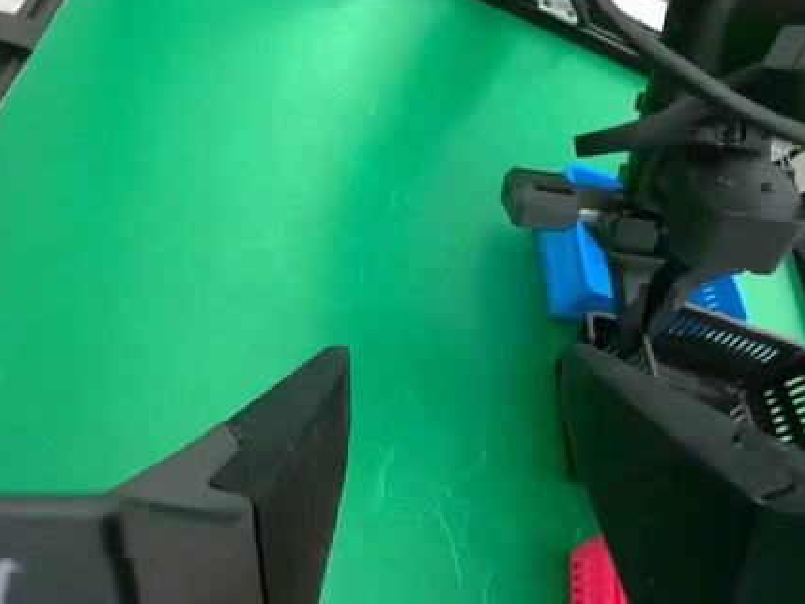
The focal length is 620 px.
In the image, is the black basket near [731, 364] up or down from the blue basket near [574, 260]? down
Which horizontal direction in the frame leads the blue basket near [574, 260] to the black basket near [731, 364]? right
